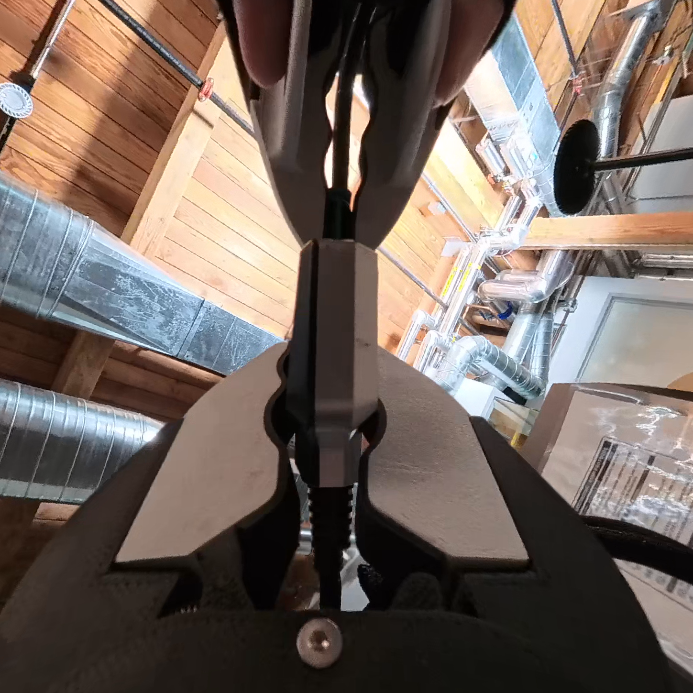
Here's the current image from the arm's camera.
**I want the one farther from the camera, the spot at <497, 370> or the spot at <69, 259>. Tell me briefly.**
That would be the spot at <497, 370>.

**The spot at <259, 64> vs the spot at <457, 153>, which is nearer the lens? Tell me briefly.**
Should be the spot at <259, 64>.

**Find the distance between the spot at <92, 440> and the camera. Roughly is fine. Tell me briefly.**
Close to 5ft.

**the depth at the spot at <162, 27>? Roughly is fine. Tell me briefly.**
It's 7ft away.

